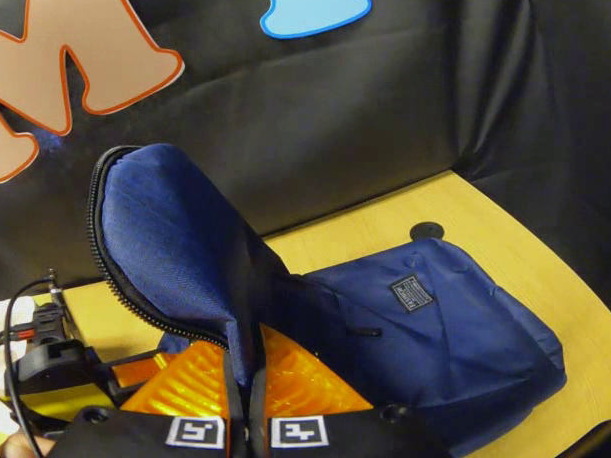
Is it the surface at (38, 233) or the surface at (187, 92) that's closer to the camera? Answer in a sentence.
The surface at (38, 233) and the surface at (187, 92) differ in depth, and the closer of them is the surface at (187, 92).

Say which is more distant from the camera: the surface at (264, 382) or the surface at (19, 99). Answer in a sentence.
Comparing how far the surface at (264, 382) and the surface at (19, 99) are from the camera, the farther is the surface at (19, 99).

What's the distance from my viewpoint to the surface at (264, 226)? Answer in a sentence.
From the viewpoint of this photo, the surface at (264, 226) is 519 millimetres away.

